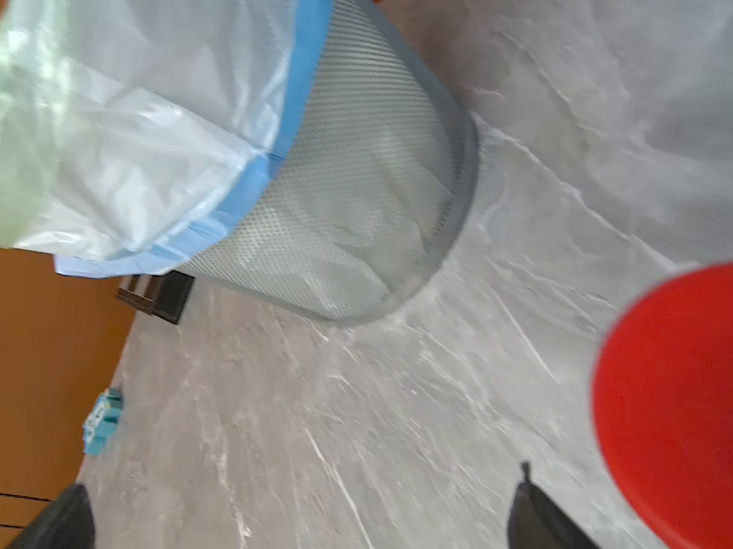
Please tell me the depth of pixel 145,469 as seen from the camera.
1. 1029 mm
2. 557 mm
2.
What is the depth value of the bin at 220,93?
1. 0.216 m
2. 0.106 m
1.
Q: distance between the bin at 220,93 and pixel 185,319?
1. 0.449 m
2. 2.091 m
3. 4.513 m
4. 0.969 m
1.
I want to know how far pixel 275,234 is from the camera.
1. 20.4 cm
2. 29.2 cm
2.
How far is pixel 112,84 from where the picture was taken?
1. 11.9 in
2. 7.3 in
2.
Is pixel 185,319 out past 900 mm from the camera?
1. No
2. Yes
1.
